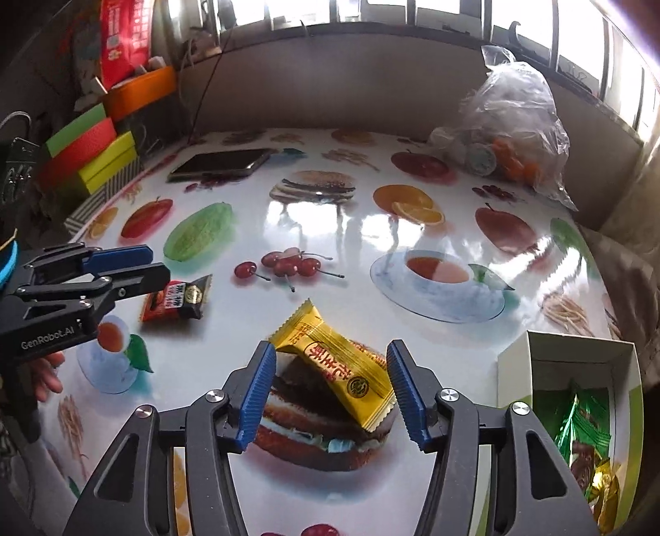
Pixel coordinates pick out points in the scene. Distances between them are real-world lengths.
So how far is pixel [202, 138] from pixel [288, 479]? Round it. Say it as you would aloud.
Sixty-one centimetres.
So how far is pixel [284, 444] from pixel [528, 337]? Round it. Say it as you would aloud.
Fifteen centimetres.
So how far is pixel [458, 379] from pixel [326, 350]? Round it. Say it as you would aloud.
Eight centimetres.
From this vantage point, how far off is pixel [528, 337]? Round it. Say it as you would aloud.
Eleven centimetres.
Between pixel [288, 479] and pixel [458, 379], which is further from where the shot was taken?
Pixel [458, 379].
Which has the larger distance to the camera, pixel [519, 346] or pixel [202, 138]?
Pixel [202, 138].
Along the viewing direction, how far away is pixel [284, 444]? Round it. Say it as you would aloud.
Twelve centimetres.
